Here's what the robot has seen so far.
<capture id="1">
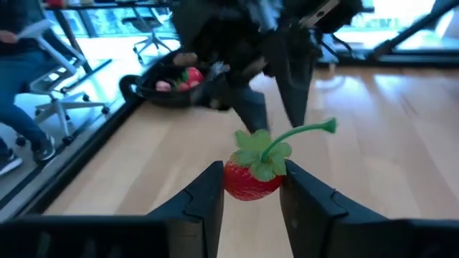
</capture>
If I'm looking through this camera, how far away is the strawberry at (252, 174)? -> about 9.3cm
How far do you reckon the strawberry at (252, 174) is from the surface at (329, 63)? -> about 53.4cm
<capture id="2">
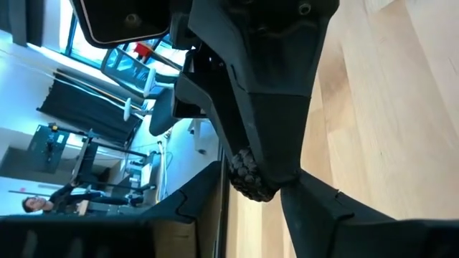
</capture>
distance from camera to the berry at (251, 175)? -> about 8.5cm
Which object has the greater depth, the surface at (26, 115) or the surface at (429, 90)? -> the surface at (26, 115)
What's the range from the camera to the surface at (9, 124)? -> about 369.0cm
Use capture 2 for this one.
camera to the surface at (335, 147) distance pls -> about 33.2cm
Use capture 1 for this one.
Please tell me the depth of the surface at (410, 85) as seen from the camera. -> about 47.2cm
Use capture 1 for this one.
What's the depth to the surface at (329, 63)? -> about 54.6cm
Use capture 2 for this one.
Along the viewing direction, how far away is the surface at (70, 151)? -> about 274.7cm
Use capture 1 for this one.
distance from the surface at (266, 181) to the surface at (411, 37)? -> about 58.2cm
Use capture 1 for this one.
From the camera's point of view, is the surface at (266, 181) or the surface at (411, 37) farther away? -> the surface at (411, 37)
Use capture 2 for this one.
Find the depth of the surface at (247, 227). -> about 42.3cm
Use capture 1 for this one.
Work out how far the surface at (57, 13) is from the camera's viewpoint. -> about 210.5cm
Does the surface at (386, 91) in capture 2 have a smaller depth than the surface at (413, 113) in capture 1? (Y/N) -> Y
